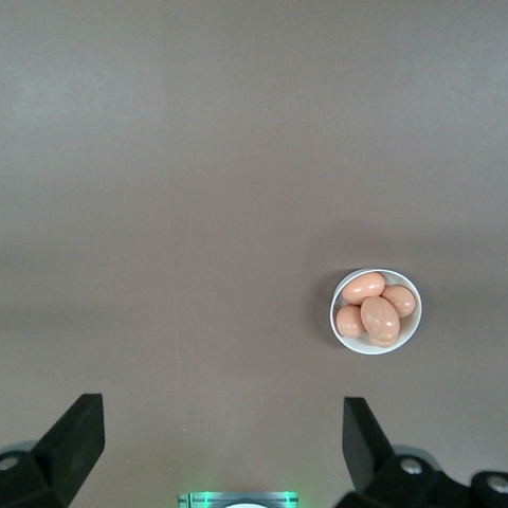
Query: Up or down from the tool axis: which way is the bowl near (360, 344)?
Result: down
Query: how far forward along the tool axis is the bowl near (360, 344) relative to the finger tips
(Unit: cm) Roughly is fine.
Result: approximately 37 centimeters
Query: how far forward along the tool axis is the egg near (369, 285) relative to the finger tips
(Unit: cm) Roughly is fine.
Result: approximately 36 centimeters
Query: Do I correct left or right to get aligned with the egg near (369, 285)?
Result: right
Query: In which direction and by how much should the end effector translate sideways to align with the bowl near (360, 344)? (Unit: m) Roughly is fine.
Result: right by 0.16 meters
